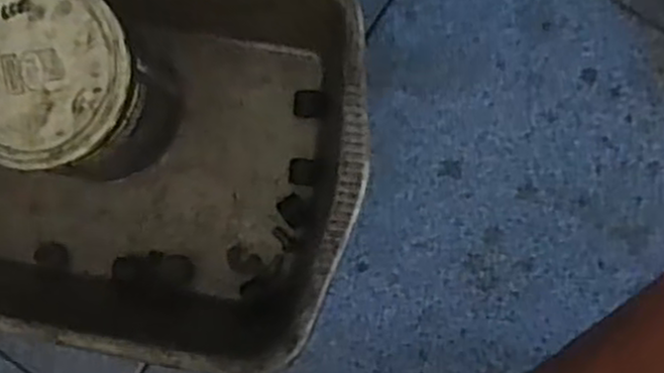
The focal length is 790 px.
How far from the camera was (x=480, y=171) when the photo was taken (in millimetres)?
491

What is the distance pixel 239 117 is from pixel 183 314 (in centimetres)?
12.8

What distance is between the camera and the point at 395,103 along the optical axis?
1.627 feet

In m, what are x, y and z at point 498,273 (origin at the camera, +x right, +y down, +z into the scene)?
(0.101, 0.054, 0.487)

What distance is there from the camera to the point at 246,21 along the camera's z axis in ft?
1.616

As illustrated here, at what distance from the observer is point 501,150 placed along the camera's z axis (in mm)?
492

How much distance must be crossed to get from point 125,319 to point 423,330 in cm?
18.7

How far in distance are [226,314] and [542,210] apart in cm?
20.3

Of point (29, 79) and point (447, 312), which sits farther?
point (447, 312)

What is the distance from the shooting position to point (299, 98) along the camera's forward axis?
491 mm

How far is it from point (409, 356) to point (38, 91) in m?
0.266

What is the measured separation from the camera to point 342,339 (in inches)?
19.24

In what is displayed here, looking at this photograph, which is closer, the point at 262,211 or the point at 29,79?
the point at 29,79

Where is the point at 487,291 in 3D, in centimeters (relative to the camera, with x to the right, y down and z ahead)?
(9.5, 6.5, 48.6)

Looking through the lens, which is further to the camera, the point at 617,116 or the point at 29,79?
the point at 617,116

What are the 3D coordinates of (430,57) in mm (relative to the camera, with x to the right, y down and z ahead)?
(61, -79, 498)

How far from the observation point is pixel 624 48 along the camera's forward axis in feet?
1.609

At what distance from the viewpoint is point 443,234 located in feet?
1.608

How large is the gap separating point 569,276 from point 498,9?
169mm

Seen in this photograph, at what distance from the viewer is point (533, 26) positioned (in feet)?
1.623

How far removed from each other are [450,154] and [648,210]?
121mm
